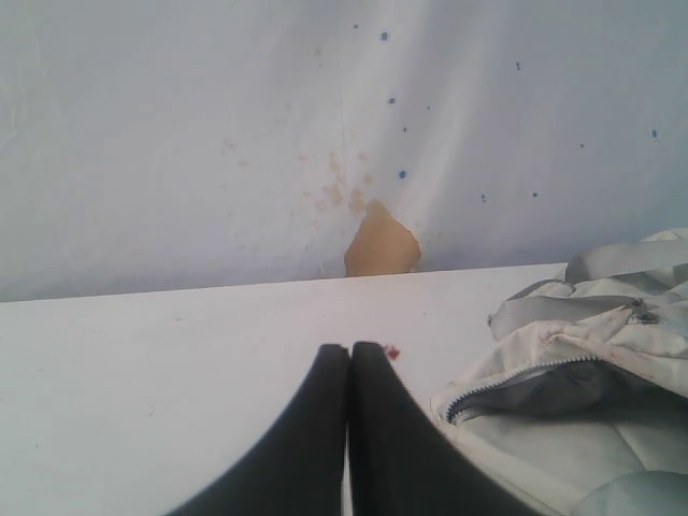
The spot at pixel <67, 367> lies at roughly 62 centimeters from the camera.
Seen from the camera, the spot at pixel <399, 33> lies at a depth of 69 centimeters.
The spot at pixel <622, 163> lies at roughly 76 centimeters from the camera.
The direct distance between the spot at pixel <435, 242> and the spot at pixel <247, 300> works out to 30 centimeters.
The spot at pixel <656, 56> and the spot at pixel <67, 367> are 83 centimeters apart.
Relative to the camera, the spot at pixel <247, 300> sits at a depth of 76 centimeters.
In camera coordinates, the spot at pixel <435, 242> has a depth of 82 centimeters.
